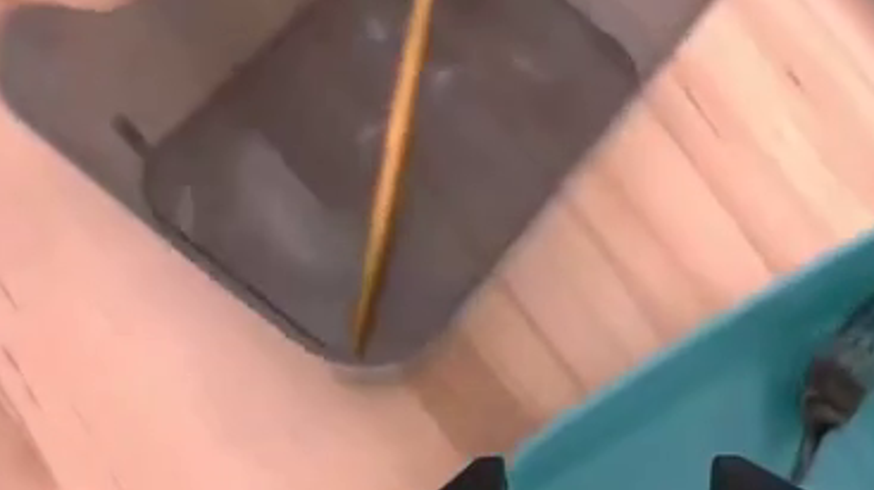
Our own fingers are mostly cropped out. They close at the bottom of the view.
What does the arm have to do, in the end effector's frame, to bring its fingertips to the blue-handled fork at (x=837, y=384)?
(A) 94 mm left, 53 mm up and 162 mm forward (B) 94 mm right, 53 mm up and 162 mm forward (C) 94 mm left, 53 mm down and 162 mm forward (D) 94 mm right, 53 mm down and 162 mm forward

(D)

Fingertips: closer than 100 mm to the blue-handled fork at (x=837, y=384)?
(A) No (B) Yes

(A)

